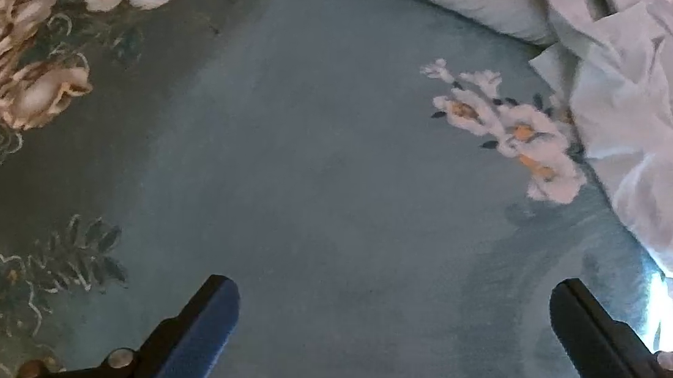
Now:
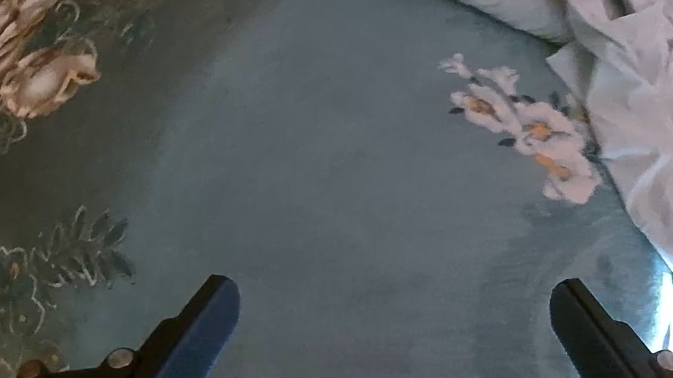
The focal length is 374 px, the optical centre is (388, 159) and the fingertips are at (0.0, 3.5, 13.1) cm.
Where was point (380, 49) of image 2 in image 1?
[363, 56]
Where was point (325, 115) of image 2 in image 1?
[311, 122]
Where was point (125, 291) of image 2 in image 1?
[118, 295]
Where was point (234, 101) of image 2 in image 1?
[224, 108]
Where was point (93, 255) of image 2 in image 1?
[87, 261]
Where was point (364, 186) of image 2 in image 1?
[350, 190]
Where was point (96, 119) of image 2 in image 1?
[94, 123]
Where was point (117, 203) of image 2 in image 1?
[112, 206]
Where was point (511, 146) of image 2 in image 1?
[494, 148]
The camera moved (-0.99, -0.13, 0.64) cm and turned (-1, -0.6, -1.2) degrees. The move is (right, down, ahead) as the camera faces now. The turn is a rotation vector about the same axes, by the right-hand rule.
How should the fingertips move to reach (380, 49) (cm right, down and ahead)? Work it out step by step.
Match in image 1: (363, 56)
Lens distortion: small
Corrected for the turn = (363, 56) rotated by (1, 0.6, 1.2) degrees = (369, 49)
Shift in x = 369 - 380 = -11 px
Pixels from centre = 369 - 388 = -19 px
Depth = (focal length × move right - pixels from centre × move ahead) / shift = (374 × (-0.99) - (-19) × 0.64) / (-11) = (-370.26 - (-12.16)) / (-11) = -358.1 / (-11) = 32.6 cm
Right of the camera ≈ -0.6 cm
Down from the camera ≈ -9.9 cm
From the fingertips = (right, down, depth) - fingertips = (-0.6, -9.9, 32.6) - (0.0, 3.5, 13.1) = (-0.6, -13.4, 19.5) cm
Between the fingers? no
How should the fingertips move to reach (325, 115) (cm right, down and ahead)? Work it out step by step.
Match in image 1: (311, 122)
Lens distortion: small
Corrected for the turn = (311, 122) rotated by (1, 0.6, 1.2) degrees = (316, 114)
Shift in x = 316 - 325 = -9 px, too small to triangulate
Depth by eye ≈ 28.4 cm
Right of the camera = (x - centre x) × depth / focal length = (325 - 388) × 28.4 / 374 = -4.8 cm
Down from the camera = (y - centre y) × depth / focal length = (115 - 159) × 28.4 / 374 = -3.3 cm
From the fingertips = (right, down, depth) - fingertips = (-4.8, -3.3, 28.4) - (0.0, 3.5, 13.1) = (-4.8, -6.8, 15.3) cm
Between the fingers? no
